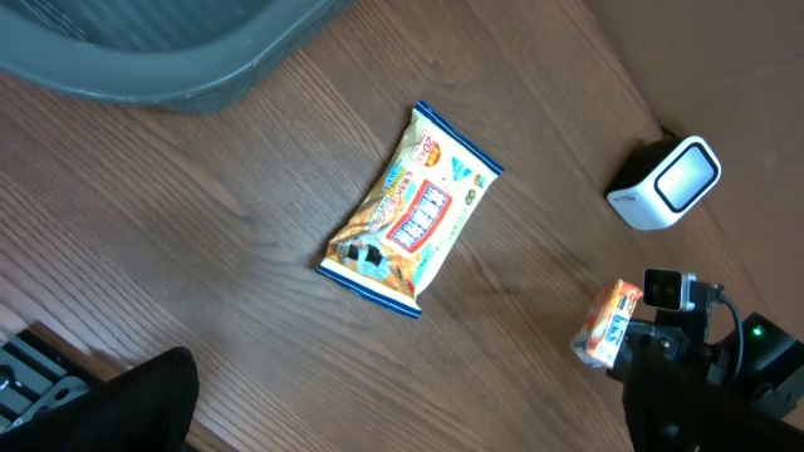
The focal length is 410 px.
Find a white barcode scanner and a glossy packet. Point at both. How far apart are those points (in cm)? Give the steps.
White barcode scanner: pixel (668, 175), depth ≈ 54.9 cm
Glossy packet: pixel (390, 249), depth ≈ 45.6 cm
Gap in the image plane ≈ 38.7 cm
Depth gap = 54.9 - 45.6 = 9.3 cm
Distance = √(gap in the image plane² + depth gap²) = √(38.7² + 9.3²) = 39.8 cm
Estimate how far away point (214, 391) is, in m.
0.42
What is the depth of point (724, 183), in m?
0.64
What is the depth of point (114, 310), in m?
0.38
